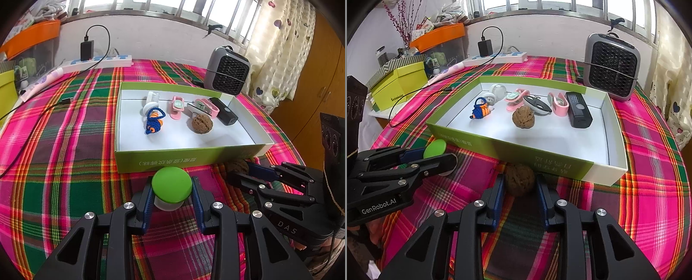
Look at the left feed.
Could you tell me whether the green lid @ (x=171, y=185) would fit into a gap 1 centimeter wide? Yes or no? No
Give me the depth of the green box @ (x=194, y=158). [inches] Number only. 5.4
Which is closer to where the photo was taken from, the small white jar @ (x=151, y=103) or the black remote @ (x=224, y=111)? small white jar
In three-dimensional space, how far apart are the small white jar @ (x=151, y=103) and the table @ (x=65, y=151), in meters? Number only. 0.133
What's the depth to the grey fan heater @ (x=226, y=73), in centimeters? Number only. 27.4
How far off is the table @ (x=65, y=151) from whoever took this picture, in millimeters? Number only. 124
